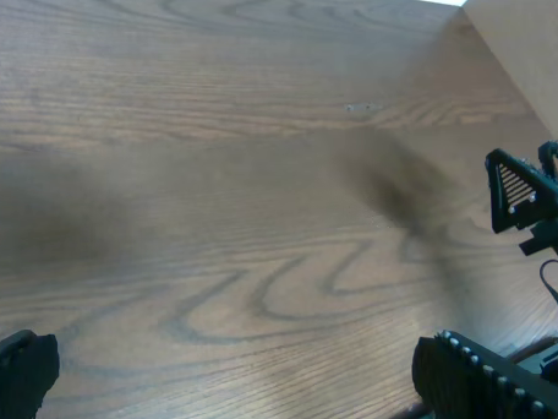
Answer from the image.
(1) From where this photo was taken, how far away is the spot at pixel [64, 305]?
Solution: 34.8 cm
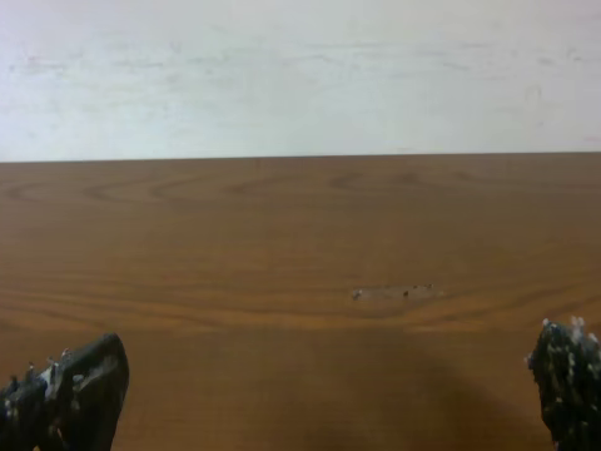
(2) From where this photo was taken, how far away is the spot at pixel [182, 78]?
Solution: 56.8 cm
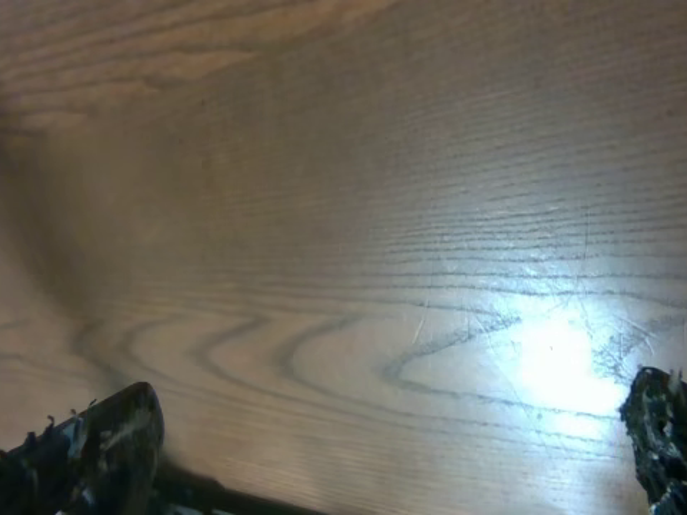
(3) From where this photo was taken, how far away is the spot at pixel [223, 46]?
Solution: 29.7 cm
